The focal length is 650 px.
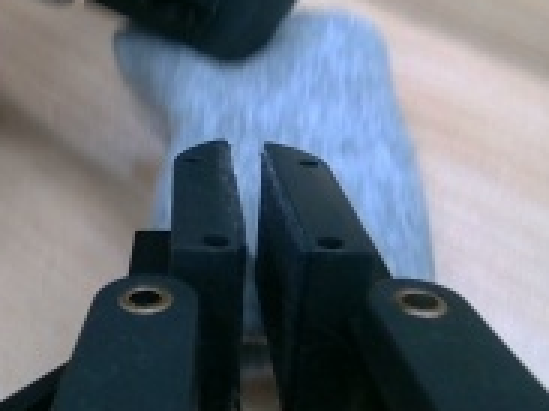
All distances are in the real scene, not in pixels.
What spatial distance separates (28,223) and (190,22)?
60 mm

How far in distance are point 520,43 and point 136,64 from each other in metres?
0.110

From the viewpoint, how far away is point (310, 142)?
106mm

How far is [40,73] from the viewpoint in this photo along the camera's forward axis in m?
0.169

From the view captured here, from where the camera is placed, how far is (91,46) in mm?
175

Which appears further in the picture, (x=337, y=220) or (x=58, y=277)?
(x=58, y=277)

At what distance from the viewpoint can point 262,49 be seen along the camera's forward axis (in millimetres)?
117

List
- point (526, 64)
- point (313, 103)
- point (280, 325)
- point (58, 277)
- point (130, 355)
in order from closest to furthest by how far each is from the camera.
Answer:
point (130, 355) < point (280, 325) < point (313, 103) < point (58, 277) < point (526, 64)

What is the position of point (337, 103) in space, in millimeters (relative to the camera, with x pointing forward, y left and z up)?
(111, -10, 17)

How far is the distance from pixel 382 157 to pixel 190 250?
4.6 cm

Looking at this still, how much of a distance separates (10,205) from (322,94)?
0.258ft

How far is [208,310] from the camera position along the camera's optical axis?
76 millimetres

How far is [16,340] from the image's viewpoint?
0.127 m

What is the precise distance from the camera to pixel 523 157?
0.529 feet

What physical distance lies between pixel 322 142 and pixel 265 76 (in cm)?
1.7

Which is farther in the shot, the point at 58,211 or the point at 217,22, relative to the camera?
the point at 58,211

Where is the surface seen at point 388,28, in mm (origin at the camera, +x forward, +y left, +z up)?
(185, -31, 49)

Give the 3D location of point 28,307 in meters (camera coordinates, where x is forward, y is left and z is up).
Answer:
(0.131, 0.051, -0.021)

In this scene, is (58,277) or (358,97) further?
(58,277)

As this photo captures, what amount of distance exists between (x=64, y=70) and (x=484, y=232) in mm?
112

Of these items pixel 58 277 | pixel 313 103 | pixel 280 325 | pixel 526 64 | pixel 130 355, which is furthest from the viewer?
pixel 526 64

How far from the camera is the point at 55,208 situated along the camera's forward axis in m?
0.145

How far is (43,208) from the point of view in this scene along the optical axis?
0.474 ft
